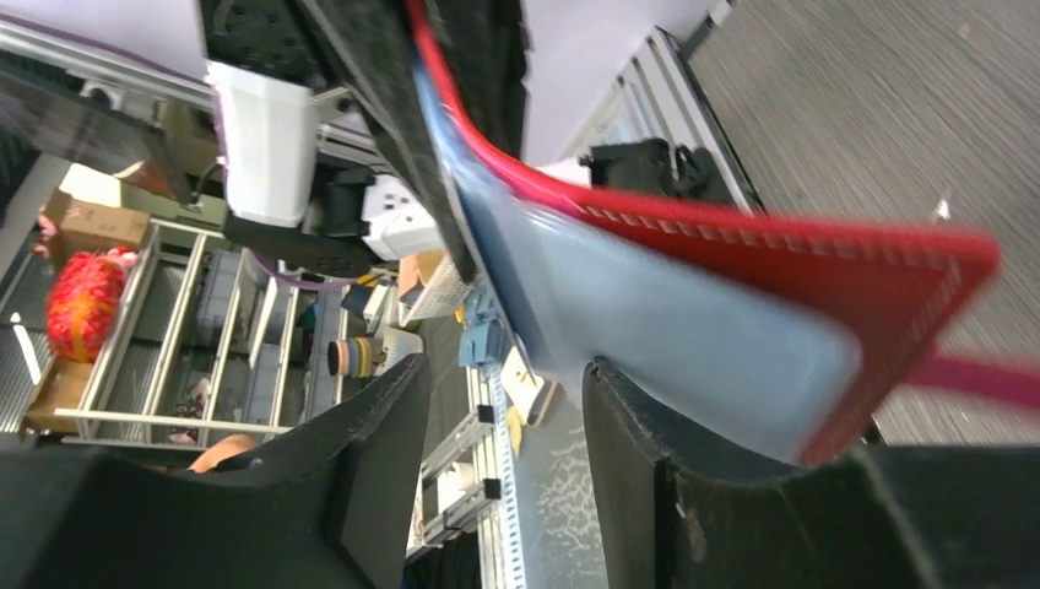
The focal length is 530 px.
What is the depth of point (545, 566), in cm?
63.3
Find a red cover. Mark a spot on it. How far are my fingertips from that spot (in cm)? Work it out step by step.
Where the fingertips would meet: pixel (502, 365), depth ≈ 14.9 cm
Red cover: pixel (85, 295), depth ≈ 315.8 cm
Forward = object depth − fingertip depth = 315.8 − 14.9 = 300.9 cm
Right of the fingertips ≈ -257.6 cm
Down from the fingertips ≈ -5.3 cm
Straight-line distance = √(forward² + right² + down²) = √(300.9² + (-257.6)² + (-5.3)²) = 396.1 cm
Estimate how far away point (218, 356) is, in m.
3.53
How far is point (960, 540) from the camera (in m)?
0.03
